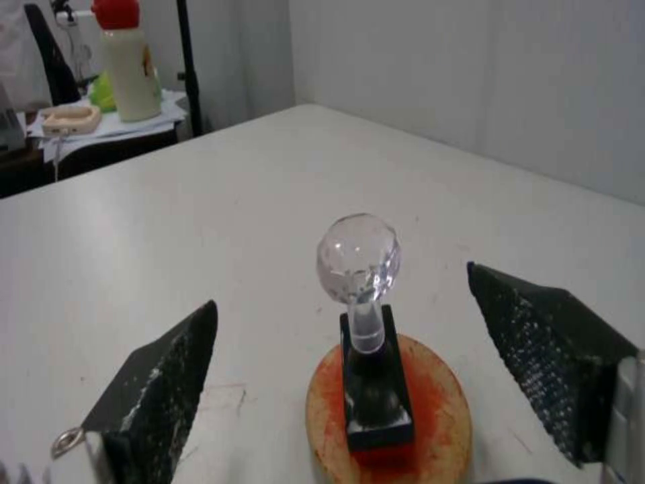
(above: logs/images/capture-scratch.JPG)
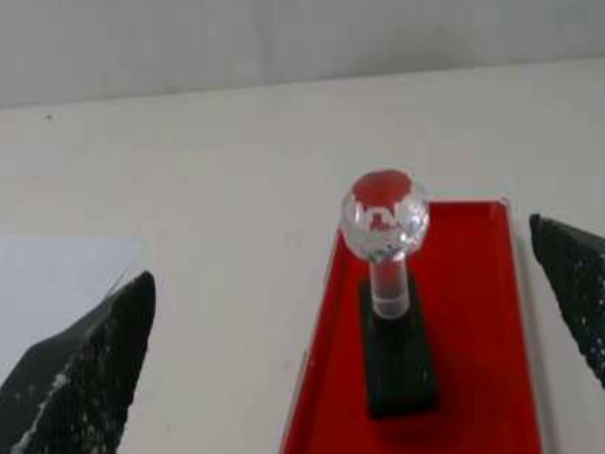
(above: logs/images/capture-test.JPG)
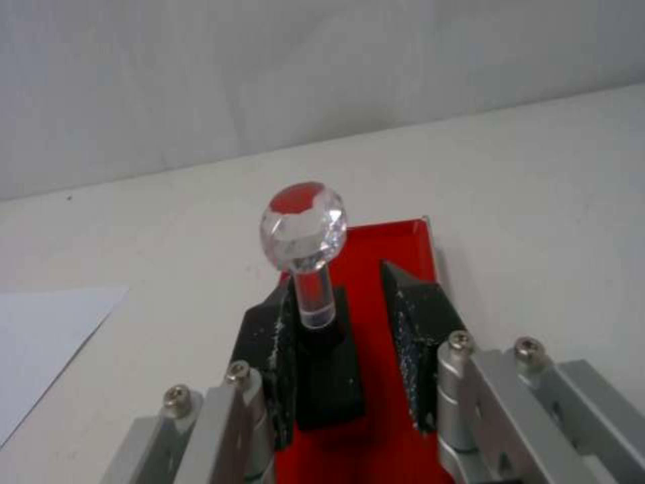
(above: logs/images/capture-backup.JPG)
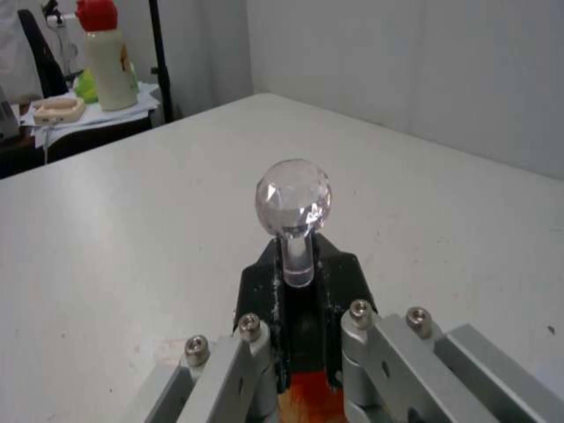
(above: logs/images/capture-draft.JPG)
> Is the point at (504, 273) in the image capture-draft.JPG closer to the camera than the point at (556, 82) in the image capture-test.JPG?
yes
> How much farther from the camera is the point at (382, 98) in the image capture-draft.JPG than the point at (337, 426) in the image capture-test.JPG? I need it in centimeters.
20.8
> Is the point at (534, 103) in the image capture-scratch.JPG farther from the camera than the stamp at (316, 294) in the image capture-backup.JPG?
yes
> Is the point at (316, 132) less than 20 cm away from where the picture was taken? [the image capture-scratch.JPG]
no
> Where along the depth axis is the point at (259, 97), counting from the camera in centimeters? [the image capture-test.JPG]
44.8
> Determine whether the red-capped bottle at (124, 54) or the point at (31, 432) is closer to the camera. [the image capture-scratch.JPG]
point at (31, 432)
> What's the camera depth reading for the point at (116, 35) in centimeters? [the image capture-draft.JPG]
71.0
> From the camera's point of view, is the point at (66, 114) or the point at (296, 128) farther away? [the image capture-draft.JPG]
point at (66, 114)
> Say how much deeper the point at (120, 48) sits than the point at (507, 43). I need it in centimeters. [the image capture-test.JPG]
9.2
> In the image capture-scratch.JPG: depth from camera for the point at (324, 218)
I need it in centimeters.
30.6
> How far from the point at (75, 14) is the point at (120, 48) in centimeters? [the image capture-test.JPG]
5.1
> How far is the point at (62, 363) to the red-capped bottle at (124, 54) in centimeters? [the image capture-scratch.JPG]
66.5
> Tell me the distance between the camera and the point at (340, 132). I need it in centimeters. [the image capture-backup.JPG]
38.2
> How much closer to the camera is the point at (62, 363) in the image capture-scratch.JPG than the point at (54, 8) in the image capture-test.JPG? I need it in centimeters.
27.0
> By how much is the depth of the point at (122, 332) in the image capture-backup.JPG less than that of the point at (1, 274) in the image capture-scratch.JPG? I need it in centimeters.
3.8
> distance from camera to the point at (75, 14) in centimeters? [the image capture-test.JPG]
46.8
